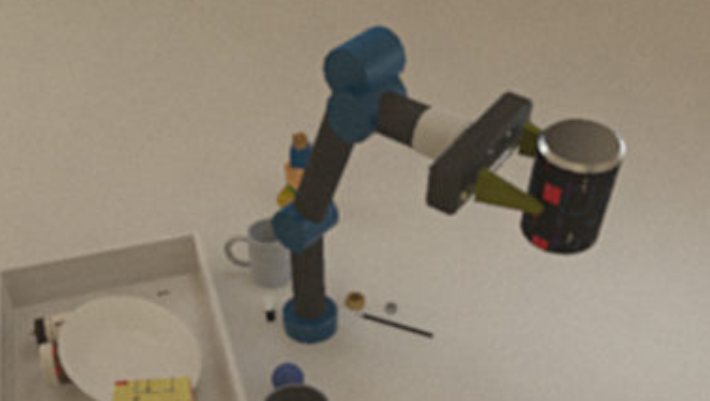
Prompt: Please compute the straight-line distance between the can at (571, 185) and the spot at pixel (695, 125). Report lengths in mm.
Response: 962

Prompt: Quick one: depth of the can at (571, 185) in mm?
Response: 791

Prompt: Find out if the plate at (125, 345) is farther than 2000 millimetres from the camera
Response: no

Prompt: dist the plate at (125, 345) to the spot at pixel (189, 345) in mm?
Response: 83

